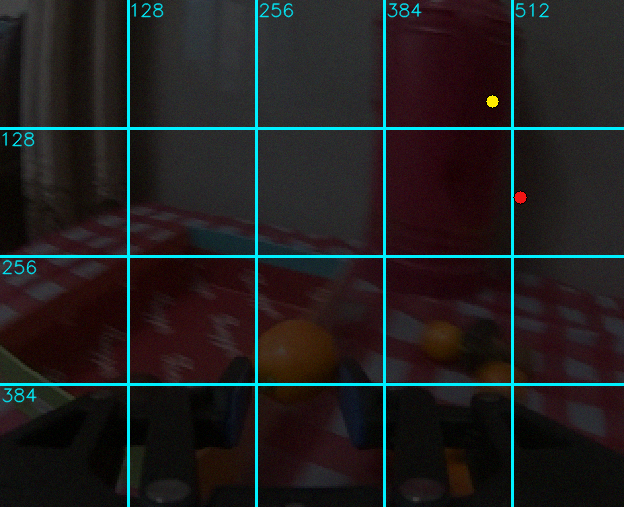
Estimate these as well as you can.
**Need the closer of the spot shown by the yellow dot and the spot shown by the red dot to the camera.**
The spot shown by the yellow dot

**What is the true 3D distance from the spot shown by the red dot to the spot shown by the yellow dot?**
18.7cm

